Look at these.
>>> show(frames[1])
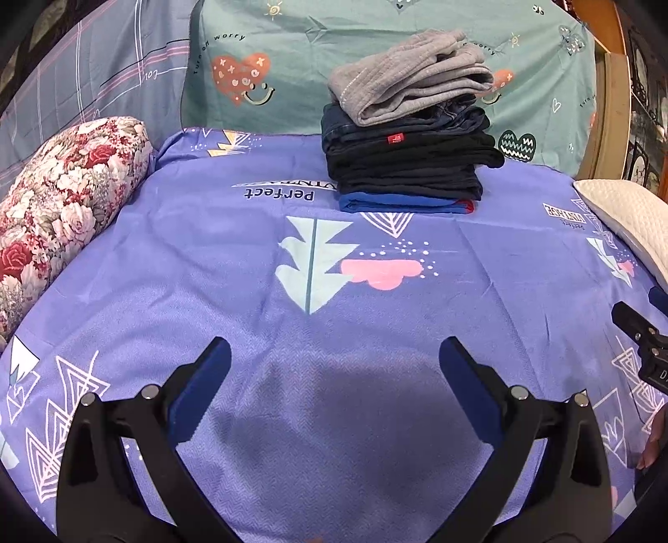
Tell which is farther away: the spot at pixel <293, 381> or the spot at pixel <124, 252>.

The spot at pixel <124, 252>.

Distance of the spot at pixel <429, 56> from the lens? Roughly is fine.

~22 cm.

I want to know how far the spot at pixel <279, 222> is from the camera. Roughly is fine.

~33 cm.

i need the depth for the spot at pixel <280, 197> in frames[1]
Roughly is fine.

~35 cm.

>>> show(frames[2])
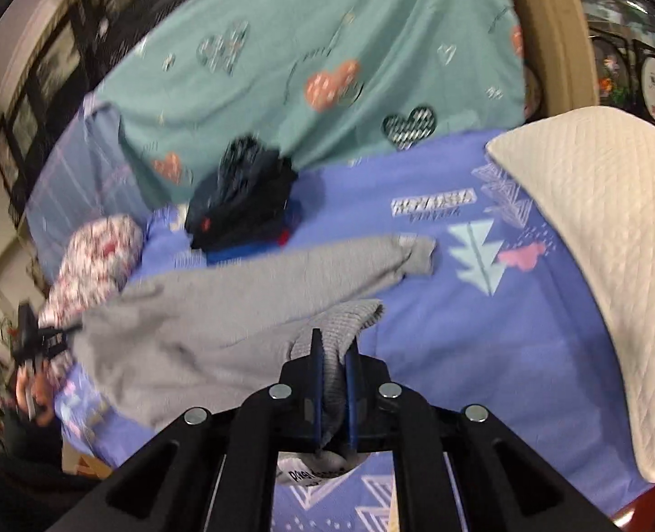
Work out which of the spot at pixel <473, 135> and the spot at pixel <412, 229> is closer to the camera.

The spot at pixel <412, 229>.

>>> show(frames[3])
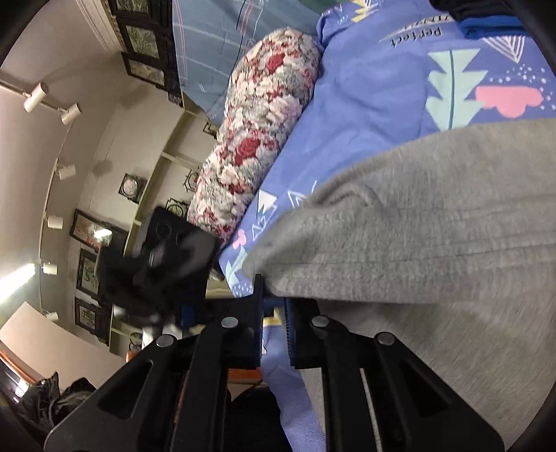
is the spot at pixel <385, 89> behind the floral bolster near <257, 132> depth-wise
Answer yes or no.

No.

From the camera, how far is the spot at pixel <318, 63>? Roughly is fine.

~48 cm.

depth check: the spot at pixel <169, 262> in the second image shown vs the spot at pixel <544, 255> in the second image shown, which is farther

The spot at pixel <169, 262> in the second image shown.

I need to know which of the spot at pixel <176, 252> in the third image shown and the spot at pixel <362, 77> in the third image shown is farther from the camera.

The spot at pixel <362, 77> in the third image shown.

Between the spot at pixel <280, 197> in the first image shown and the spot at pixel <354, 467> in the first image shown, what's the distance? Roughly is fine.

~33 cm.

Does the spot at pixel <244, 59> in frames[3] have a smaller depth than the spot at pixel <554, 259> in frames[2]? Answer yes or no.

No.

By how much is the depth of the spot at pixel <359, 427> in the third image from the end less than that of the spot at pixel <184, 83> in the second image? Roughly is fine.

45 cm.

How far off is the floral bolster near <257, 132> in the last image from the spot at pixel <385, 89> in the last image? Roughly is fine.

~34 cm.

